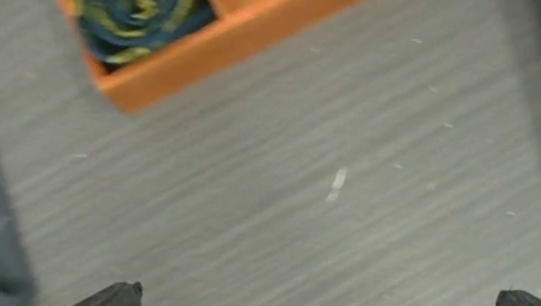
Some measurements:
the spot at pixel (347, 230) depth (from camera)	40.5 centimetres
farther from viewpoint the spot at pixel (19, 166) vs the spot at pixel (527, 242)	the spot at pixel (19, 166)
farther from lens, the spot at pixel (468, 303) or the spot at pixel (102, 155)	the spot at pixel (102, 155)
